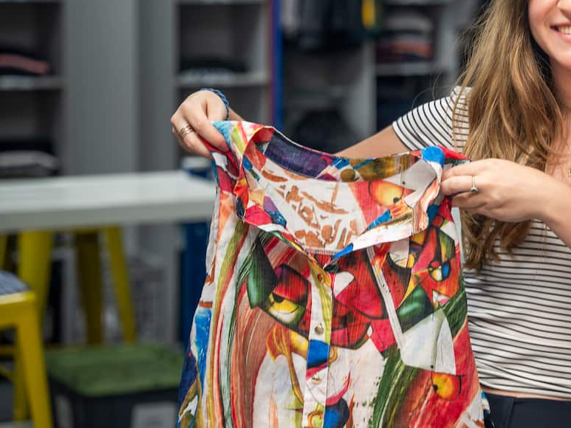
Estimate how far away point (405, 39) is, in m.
6.078
